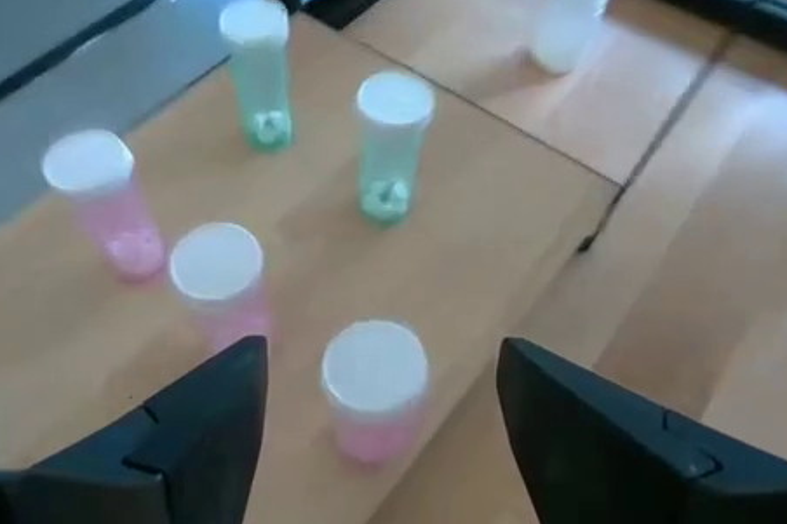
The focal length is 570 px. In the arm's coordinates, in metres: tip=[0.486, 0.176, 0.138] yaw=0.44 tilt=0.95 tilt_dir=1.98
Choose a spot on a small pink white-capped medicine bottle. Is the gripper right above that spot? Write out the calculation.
Small pink white-capped medicine bottle: pixel (373, 394)
Spot straight below the gripper: (369, 424)
Offset right in the picture: about 0.001 m
Offset up in the picture: about 0.006 m
Picture right, in the arm's axes = (cos(yaw), sin(yaw)) = (cos(0.44), sin(0.44)) = (0.905, 0.426)
Picture up, in the arm's axes = (-sin(yaw), cos(yaw)) = (-0.426, 0.905)
Move = offset right * picture right + offset up * picture up = 0.001 * (0.905, 0.426) + 0.006 * (-0.426, 0.905) = (-0.002, 0.006) m
New position = tip + move = (0.486, 0.176) + (-0.002, 0.006) = (0.484, 0.182) m
Length of the move = sqrt((-0.002)^2 + 0.006^2) = 0.006 m
Lined up (within 0.02 m)? 0.006 < 0.02, so yes
